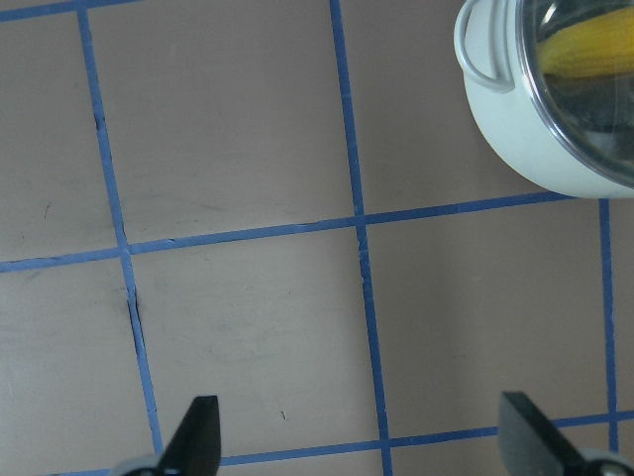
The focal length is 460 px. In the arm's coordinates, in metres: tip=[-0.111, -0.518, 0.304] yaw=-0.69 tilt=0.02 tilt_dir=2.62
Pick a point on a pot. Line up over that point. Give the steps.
Pot: pixel (525, 149)
Where the gripper would land: (339, 263)
Gap right in the picture: about 0.144 m
Gap up in the picture: about 0.105 m
Picture right, in the arm's axes = (cos(yaw), sin(yaw)) = (cos(-0.69), sin(-0.69)) = (0.771, -0.637)
Picture up, in the arm's axes = (-sin(yaw), cos(yaw)) = (0.637, 0.771)
Move = gap right * picture right + gap up * picture up = 0.144 * (0.771, -0.637) + 0.105 * (0.637, 0.771) = (0.178, -0.011) m
Goal = tip + move = (-0.111, -0.518) + (0.178, -0.011) = (0.067, -0.529) m
Length of the move = sqrt(0.178^2 + (-0.011)^2) = 0.178 m
Lined up already (within 0.02 m)? 0.178 >= 0.02, so no
